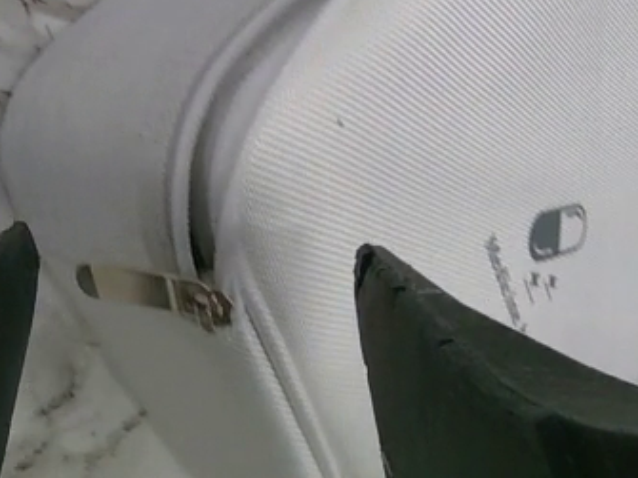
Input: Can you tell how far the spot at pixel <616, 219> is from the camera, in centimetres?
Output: Roughly 29.5 centimetres from the viewpoint.
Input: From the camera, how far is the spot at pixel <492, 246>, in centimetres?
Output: Approximately 23.4 centimetres.
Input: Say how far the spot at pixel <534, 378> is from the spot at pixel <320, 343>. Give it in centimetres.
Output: Best guess: 9.9 centimetres.
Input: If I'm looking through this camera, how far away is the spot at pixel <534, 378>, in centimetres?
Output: It's about 8.7 centimetres away.
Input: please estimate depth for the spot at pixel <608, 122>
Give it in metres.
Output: Estimated at 0.273 metres.
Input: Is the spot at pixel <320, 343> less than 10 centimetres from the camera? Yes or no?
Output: No.
